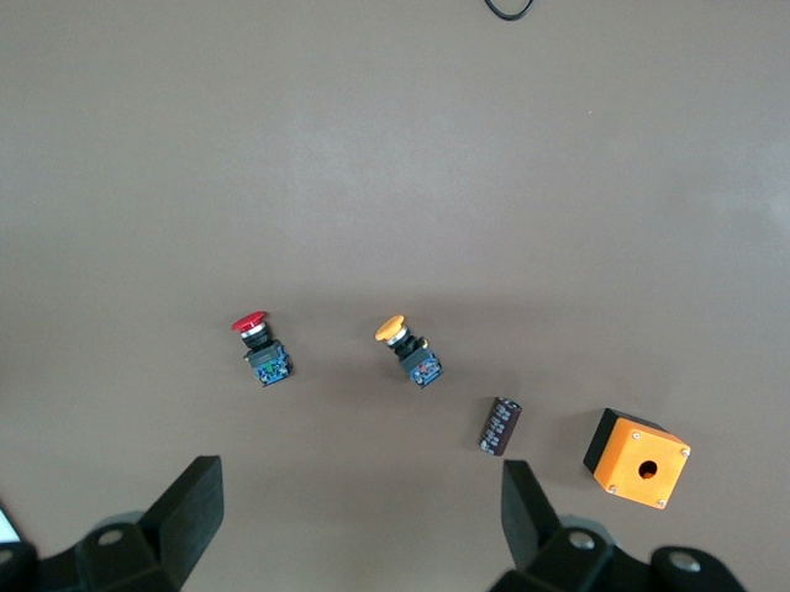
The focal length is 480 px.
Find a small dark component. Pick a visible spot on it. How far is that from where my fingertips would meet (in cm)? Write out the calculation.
Where the fingertips would meet: pixel (366, 471), depth ≈ 16.4 cm
Small dark component: pixel (499, 426), depth ≈ 54.4 cm
Forward = object depth - fingertip depth = 54.4 - 16.4 = 38.0 cm
Right of the fingertips ≈ 12.6 cm
Down from the fingertips ≈ 8.7 cm
Total distance = √(forward² + right² + down²) = √(38.0² + 12.6² + 8.7²) = 41.0 cm
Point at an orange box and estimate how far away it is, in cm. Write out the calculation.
Location: (636, 459)
Opposite edges: (619, 496), (650, 424)
Size in the image = √((650 - 619)² + (496 - 424)²) = 78 px
Physical size ≈ 8.7 cm
Distance = focal length × physical size / size in the image = 480 × 8.7 / 78 = 53.5 cm
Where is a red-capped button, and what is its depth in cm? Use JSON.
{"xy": [259, 348], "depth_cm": 52.7}
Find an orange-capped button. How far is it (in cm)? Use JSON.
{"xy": [410, 348], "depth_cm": 52.7}
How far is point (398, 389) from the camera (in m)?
0.558
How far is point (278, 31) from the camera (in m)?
0.498
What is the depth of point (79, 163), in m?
0.513
